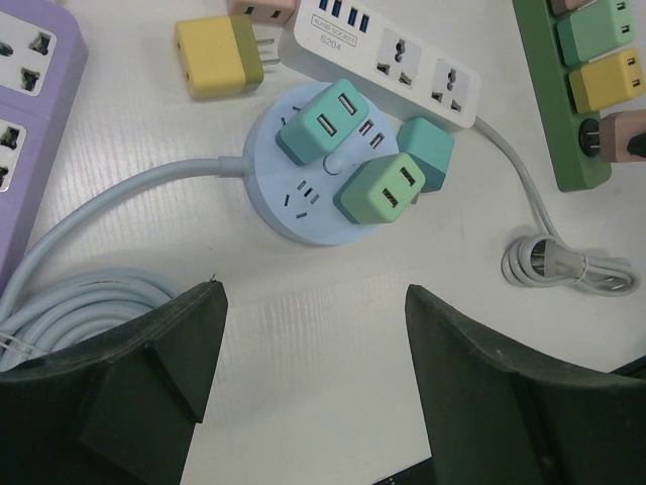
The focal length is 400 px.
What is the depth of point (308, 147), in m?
0.218
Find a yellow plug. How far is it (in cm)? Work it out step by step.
Pixel: (609, 81)
Edge pixels: (600, 60), (615, 103)
Apparent size = √((615 − 600)² + (103 − 60)²) = 46 px
Real size ≈ 3.8 cm
Depth = focal length × real size ÷ apparent size = 400 × 3.8 ÷ 46 = 33.0 cm
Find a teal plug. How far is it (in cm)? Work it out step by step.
Pixel: (315, 133)
Edge pixels: (306, 106), (343, 143)
Apparent size = √((343 − 306)² + (143 − 106)²) = 52 px
Real size ≈ 2.7 cm
Depth = focal length × real size ÷ apparent size = 400 × 2.7 ÷ 52 = 20.8 cm
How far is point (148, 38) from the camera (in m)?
0.239
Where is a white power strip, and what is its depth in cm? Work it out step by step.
Pixel: (335, 39)
Edge pixels: (369, 97), (401, 29)
Apparent size = √((401 − 369)² + (97 − 29)²) = 75 px
Real size ≈ 5.3 cm
Depth = focal length × real size ÷ apparent size = 400 × 5.3 ÷ 75 = 28.3 cm
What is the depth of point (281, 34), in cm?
27.2
